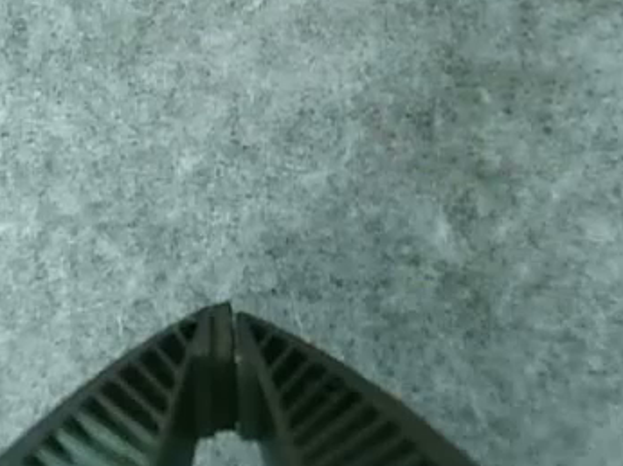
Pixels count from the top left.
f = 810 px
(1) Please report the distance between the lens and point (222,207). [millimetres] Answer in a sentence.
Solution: Point (222,207) is at a depth of 164 mm.
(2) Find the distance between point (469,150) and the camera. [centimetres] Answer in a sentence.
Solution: Point (469,150) sits 16.8 cm from the camera.
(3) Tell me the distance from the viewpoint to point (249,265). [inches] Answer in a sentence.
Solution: In this image, the depth of point (249,265) is roughly 6.4 in.
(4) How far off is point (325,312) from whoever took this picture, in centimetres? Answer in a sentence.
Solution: The depth of point (325,312) is 16.0 cm.
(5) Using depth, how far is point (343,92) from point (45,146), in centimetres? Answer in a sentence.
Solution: Point (343,92) and point (45,146) are 6.3 cm apart.
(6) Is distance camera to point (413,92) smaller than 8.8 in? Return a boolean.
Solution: true
